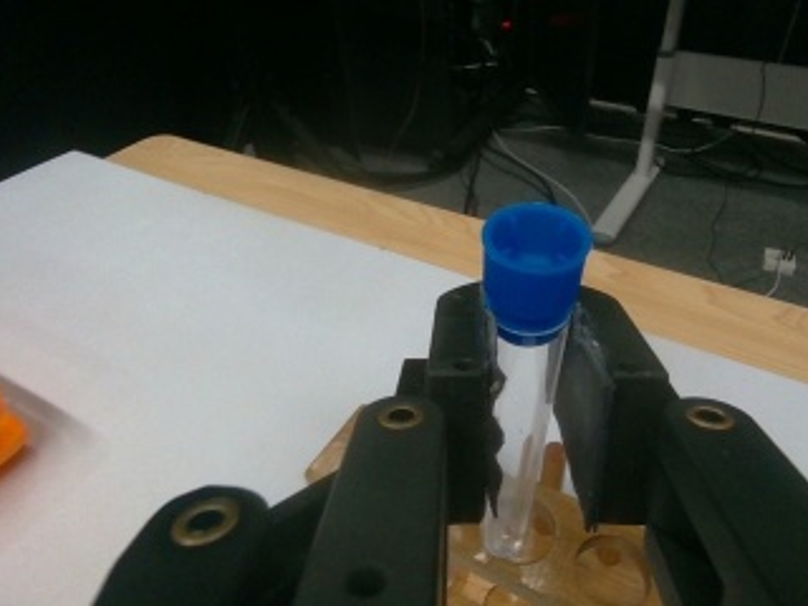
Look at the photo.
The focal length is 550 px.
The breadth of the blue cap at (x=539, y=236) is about 1.3 centimetres.
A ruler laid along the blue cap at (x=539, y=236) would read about 2.0 centimetres.
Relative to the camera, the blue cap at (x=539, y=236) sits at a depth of 8.0 centimetres.
